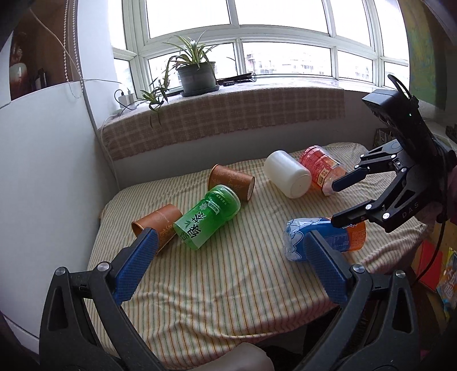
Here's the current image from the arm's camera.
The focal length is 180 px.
Input: Which way, left or right in the camera view, would the brown paper cup seen at x=160, y=221 need to slide to close the horizontal gap with the white cup seen at x=286, y=173?
Output: right
Input: If something were placed exactly halfway between the white cup seen at x=286, y=173 and the brown paper cup seen at x=160, y=221, would it appear to the right of the white cup seen at x=286, y=173?
Output: no
